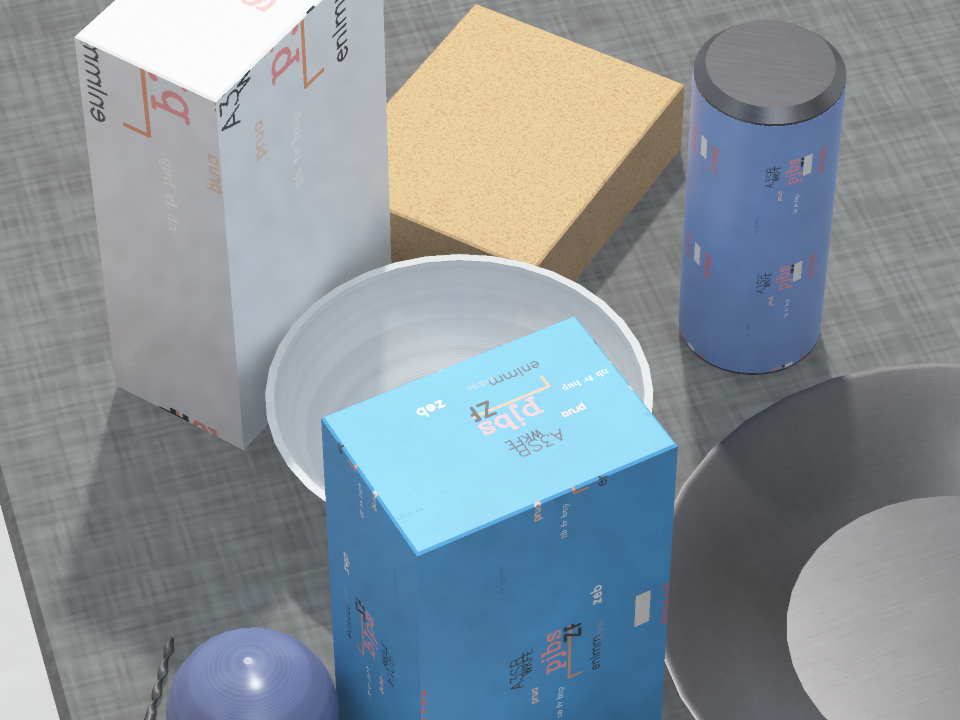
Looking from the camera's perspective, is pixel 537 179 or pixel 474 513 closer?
pixel 474 513

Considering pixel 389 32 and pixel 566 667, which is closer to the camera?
pixel 566 667

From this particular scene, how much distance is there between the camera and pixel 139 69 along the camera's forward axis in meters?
1.11

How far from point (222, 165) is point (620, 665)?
21.2 cm

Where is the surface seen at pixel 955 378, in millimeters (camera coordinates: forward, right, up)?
(1214, 171, -7)

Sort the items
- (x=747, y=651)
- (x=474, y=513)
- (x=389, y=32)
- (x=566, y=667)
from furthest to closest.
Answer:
(x=389, y=32)
(x=747, y=651)
(x=566, y=667)
(x=474, y=513)

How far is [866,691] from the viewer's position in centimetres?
114.0

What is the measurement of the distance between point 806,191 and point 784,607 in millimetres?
145

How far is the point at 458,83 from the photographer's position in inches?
51.27

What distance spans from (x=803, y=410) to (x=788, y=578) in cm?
6.7

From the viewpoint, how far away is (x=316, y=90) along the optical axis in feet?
3.78

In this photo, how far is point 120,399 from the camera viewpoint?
4.061ft

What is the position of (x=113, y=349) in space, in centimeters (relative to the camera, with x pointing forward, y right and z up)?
(122.7, -13.3, 0.4)

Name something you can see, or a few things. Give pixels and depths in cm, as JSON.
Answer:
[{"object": "box", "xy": [230, 186], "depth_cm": 112.7}]

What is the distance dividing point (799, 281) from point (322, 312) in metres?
0.17

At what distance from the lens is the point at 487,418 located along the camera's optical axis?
1.02 metres

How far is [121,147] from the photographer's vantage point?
114.2cm

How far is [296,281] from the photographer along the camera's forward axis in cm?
120.0
